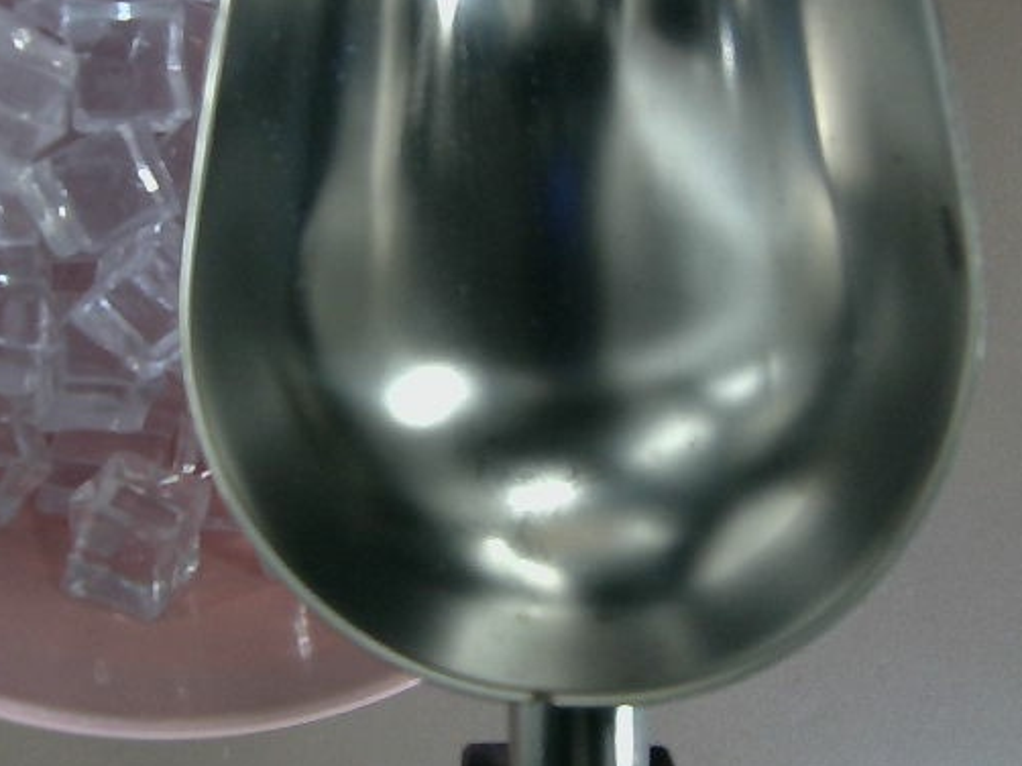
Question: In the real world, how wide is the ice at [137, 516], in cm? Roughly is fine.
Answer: 3 cm

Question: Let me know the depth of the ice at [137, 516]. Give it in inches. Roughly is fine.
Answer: 8 in

